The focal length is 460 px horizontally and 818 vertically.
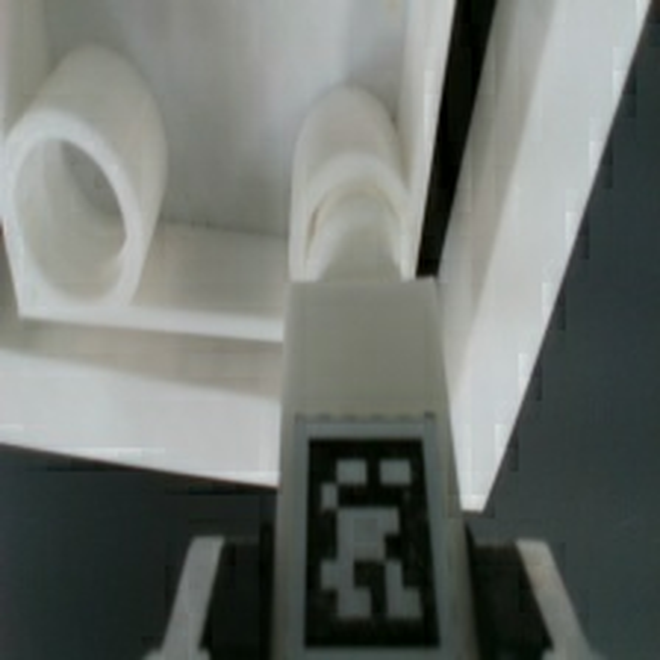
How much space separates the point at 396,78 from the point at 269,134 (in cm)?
3.7

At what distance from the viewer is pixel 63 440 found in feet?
0.431

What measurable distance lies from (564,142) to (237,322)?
87mm

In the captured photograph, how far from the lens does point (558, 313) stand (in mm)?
160

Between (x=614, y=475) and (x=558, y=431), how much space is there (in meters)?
0.031

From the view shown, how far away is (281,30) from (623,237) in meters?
0.114

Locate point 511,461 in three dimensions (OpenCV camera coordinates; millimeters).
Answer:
(69, 30, 184)

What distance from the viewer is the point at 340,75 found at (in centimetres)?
12.8

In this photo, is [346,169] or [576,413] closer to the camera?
[346,169]

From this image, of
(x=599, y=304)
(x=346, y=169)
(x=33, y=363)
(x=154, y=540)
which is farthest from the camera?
(x=154, y=540)

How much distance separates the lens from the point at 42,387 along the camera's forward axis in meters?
0.128

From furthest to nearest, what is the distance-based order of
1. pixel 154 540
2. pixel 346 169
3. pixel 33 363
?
pixel 154 540 → pixel 33 363 → pixel 346 169

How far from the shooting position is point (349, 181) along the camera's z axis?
99 millimetres

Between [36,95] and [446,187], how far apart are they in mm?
110

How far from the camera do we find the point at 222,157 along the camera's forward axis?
134mm

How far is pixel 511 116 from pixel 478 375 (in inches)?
1.61

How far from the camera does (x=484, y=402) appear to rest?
0.437 feet

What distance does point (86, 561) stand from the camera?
19.1 centimetres

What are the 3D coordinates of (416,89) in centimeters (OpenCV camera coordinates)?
(2.1, -3.3, 11.7)

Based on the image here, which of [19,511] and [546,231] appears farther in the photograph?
[19,511]

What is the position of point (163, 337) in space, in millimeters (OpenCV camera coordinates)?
(-49, 2, 133)

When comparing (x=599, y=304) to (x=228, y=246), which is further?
(x=599, y=304)

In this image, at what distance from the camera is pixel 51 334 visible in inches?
5.07
